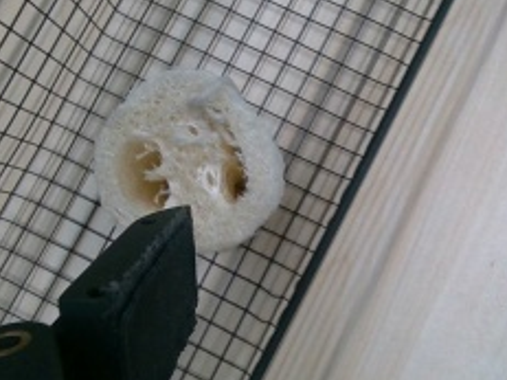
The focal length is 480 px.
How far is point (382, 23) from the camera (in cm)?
24.3
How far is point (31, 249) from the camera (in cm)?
23.3
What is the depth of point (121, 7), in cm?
24.3
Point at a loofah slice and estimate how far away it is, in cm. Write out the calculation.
Pixel: (192, 159)
Endpoints: (125, 102), (255, 232)
Size in the image = √((255 − 125)² + (232 − 102)²) = 184 px
Actual size ≈ 6.0 cm
Depth = focal length × actual size ÷ size in the image = 480 × 6.0 ÷ 184 = 15.7 cm
